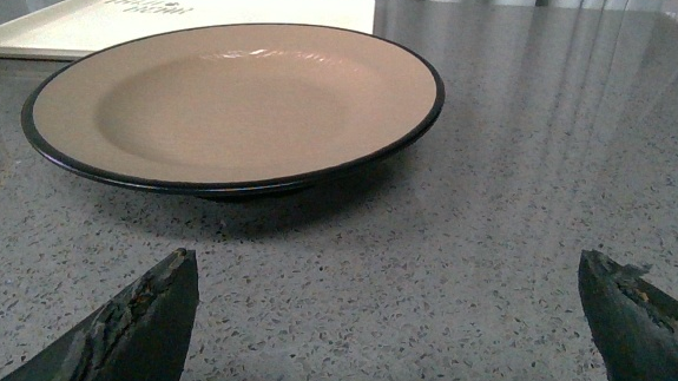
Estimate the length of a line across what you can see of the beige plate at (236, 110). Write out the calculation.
Real span ≈ 20.3 cm
Edges: (22, 121), (443, 99)
Span in the image = sqrt((443 - 22)^2 + (121 - 99)^2) = 422 px
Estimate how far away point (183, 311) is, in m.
0.09
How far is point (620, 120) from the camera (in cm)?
34.5
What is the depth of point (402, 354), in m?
0.17
